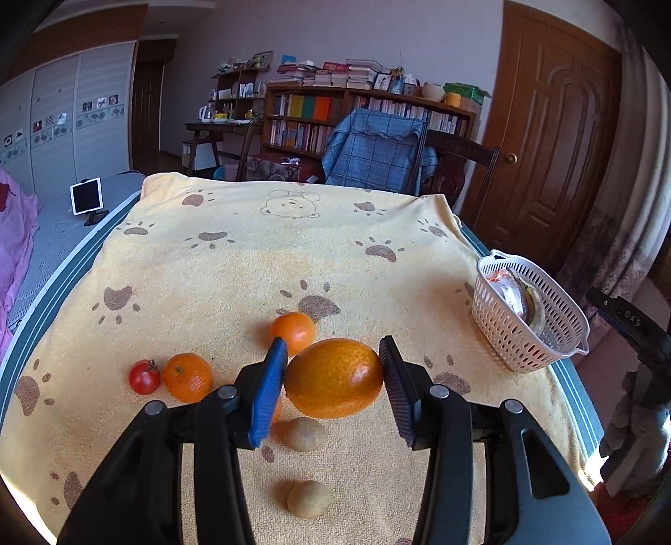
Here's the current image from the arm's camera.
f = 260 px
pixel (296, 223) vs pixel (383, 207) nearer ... Pixel (296, 223)
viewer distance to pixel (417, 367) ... 9.2 cm
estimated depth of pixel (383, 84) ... 124.0 cm
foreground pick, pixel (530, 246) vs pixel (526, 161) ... Pixel (526, 161)
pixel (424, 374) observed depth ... 8.8 cm
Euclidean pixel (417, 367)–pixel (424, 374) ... 0.5 cm
